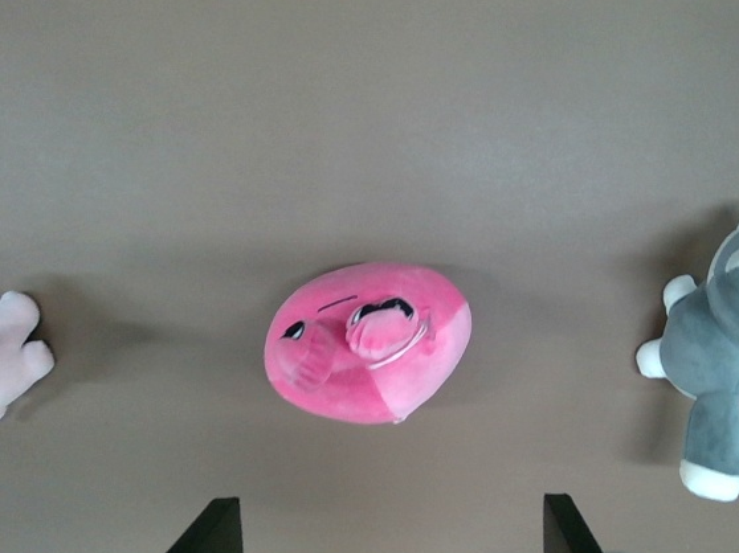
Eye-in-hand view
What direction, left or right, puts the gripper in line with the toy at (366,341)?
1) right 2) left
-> 2
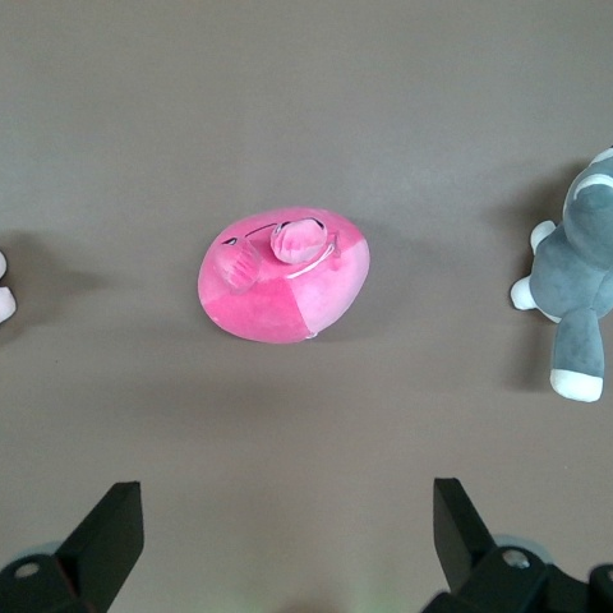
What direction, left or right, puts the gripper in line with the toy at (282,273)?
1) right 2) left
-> 2
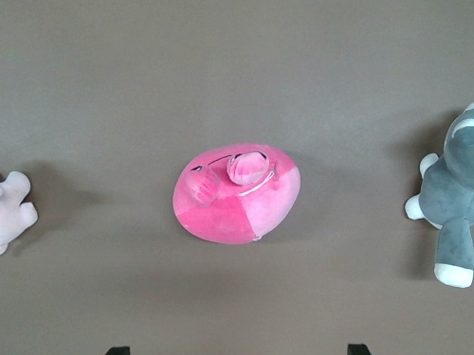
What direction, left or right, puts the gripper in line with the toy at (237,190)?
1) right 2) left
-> 2
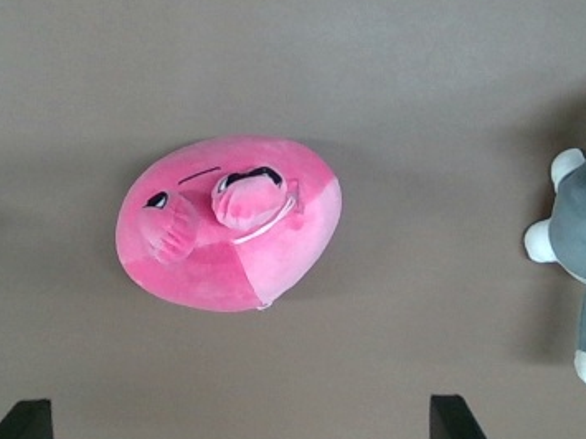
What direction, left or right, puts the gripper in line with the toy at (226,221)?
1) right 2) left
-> 2
